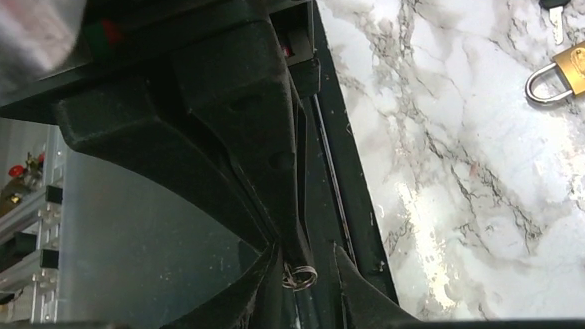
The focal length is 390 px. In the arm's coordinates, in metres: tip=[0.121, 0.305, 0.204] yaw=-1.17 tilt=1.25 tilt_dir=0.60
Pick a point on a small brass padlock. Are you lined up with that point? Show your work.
Small brass padlock: pixel (574, 66)
Going straight down, the gripper lands at: (306, 255)
Gap right in the picture: about 0.118 m
Gap up in the picture: about 0.151 m
Picture right, in the arm's axes = (cos(yaw), sin(yaw)) = (cos(-1.17), sin(-1.17)) = (0.390, -0.921)
Picture up, in the arm's axes = (-sin(yaw), cos(yaw)) = (0.921, 0.390)
Move = gap right * picture right + gap up * picture up = 0.118 * (0.390, -0.921) + 0.151 * (0.921, 0.390) = (0.185, -0.050) m
Goal = tip + move = (0.121, 0.305) + (0.185, -0.050) = (0.306, 0.255) m
Distance to move = sqrt(0.185^2 + (-0.050)^2) = 0.192 m
Lined up (within 0.02 m)? 0.192 >= 0.02, so no
